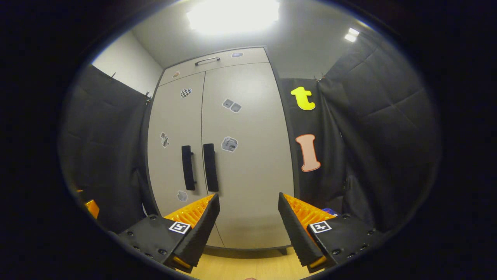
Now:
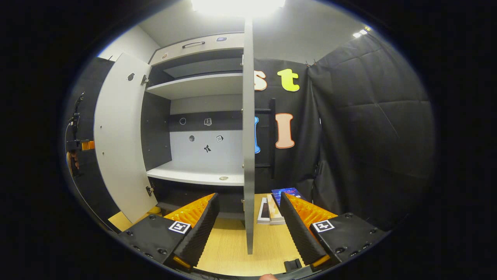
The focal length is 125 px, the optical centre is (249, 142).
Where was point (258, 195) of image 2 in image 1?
hidden
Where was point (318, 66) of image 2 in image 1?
[328, 79]
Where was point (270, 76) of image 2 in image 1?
[285, 97]
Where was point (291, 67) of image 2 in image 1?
[302, 85]
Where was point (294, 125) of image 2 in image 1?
[318, 145]
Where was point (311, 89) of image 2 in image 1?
[326, 104]
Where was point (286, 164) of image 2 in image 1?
[314, 185]
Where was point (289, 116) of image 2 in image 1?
[311, 137]
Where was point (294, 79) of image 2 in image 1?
[308, 97]
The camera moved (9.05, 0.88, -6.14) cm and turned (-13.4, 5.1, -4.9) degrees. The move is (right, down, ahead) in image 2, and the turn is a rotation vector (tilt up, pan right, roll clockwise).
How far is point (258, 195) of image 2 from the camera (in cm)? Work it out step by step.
Same point in image 1: hidden, so can't triangulate
Estimated depth ≈ 82.8 cm
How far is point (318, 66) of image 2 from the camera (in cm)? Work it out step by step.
Same point in image 1: (328, 79)
Lens distortion: too large to triangulate
Estimated depth ≈ 74.7 cm
